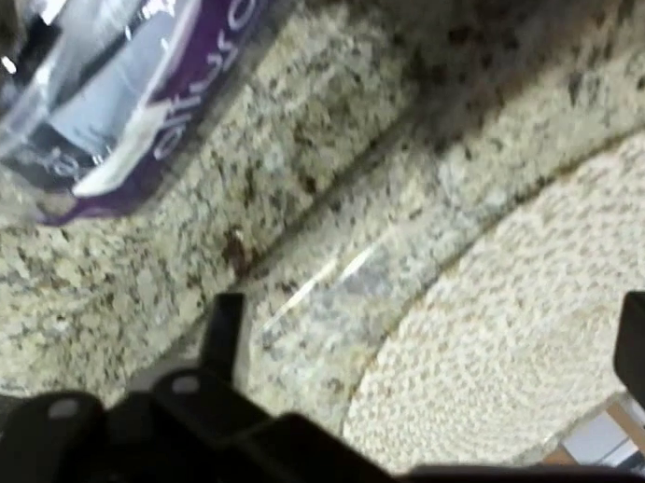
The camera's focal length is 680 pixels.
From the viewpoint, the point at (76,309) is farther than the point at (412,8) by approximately 8 cm.
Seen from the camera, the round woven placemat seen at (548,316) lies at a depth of 44 cm.
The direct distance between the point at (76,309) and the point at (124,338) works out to 5 cm.
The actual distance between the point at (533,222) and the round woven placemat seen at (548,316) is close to 11 cm.
